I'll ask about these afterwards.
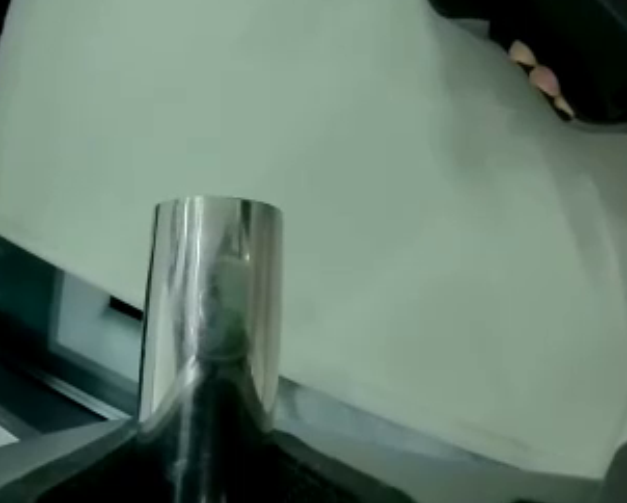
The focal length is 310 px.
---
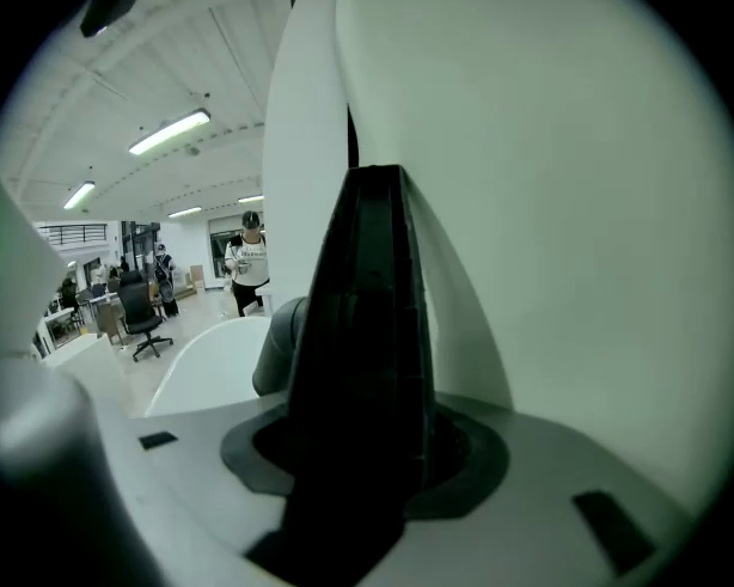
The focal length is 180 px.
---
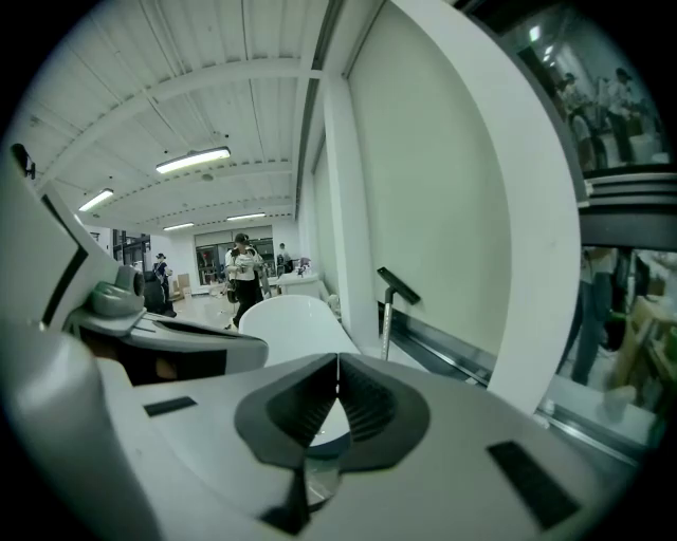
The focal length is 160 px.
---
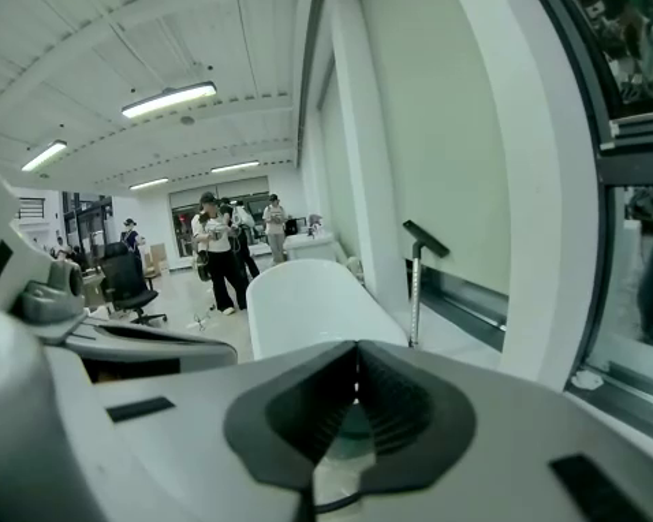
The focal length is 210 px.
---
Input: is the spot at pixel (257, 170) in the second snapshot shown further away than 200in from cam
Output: no
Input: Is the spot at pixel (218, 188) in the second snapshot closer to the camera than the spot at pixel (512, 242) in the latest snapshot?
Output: no
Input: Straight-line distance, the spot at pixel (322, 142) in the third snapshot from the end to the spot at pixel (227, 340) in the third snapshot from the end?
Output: around 44.9in
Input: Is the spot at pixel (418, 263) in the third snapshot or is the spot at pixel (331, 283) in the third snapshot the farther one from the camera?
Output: the spot at pixel (331, 283) in the third snapshot
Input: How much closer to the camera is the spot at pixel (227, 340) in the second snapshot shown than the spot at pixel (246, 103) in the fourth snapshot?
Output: 61.4in
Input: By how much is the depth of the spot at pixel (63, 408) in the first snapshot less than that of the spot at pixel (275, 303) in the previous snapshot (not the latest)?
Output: 42.4in
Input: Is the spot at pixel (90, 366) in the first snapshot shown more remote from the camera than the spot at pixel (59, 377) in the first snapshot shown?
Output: yes
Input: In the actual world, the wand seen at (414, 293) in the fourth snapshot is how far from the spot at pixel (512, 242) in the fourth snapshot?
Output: around 20.8in
